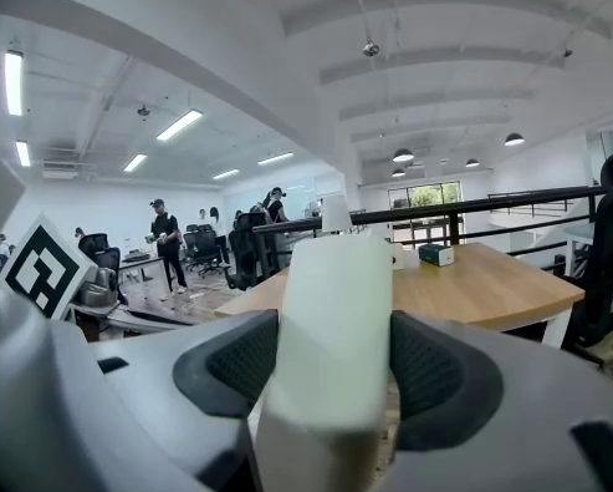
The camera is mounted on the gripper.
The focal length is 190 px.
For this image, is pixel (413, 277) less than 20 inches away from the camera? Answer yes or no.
no
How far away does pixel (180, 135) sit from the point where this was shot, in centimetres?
I'd say 390.4 centimetres.
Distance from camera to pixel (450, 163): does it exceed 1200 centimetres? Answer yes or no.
no
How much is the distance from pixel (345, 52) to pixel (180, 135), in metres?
It comes to 4.264 metres.
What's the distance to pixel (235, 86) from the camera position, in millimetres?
Around 1295 millimetres.
